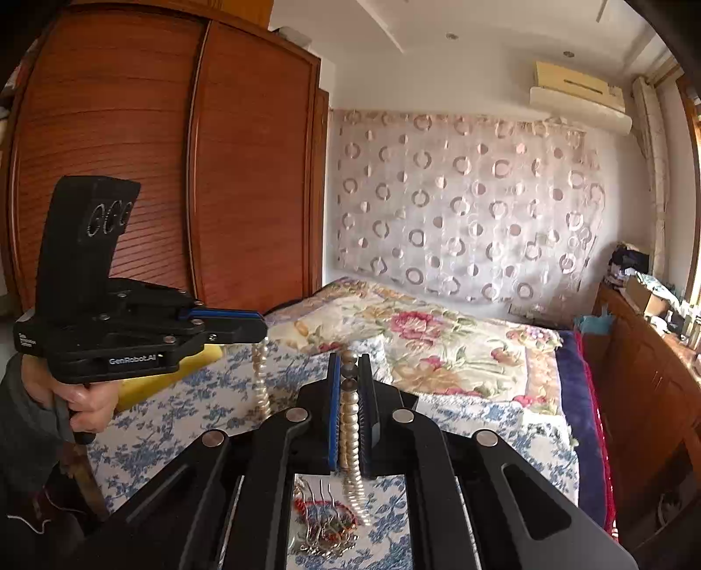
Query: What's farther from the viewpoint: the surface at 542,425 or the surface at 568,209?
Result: The surface at 568,209 is farther.
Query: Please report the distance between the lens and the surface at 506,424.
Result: About 57.5cm.
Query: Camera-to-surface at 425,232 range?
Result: That's 207.2cm.
